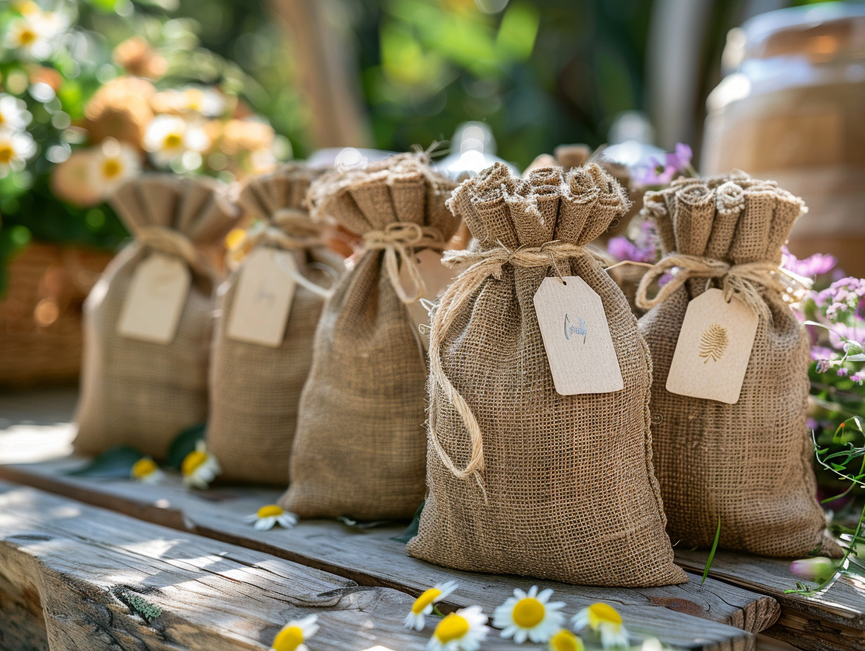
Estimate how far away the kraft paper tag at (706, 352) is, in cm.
53.0
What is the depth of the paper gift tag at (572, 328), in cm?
49.8
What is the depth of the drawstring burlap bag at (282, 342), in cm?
63.9
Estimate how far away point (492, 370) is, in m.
0.50
